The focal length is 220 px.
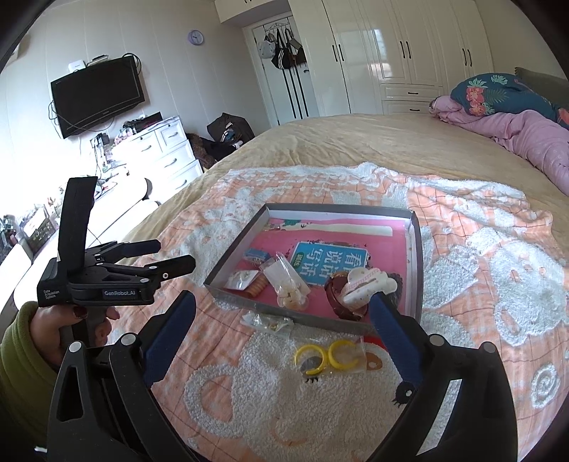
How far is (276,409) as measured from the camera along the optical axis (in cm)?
17.9

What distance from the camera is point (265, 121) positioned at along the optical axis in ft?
10.410

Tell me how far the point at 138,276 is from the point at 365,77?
2.731 meters

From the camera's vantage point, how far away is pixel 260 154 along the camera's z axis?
0.954m

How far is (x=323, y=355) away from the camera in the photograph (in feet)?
0.722

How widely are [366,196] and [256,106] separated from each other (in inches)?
121.83

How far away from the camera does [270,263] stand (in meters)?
0.329

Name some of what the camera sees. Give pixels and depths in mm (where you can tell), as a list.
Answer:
- brown clip [341,302]: 249 mm
- wall TV [97,94]

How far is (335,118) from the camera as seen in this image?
55.05 inches

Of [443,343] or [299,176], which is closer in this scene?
[443,343]

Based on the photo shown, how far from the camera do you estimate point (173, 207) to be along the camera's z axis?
693mm

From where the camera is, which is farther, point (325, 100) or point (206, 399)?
point (325, 100)

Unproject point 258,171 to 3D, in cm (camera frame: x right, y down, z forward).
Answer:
(-8.7, -22.4, 75.4)

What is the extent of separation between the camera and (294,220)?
45.6cm

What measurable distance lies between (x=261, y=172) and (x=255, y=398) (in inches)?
26.78

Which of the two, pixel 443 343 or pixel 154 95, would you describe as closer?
pixel 443 343

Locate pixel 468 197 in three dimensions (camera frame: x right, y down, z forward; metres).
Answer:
(0.425, -0.083, 0.359)

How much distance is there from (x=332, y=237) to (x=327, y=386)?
254 mm
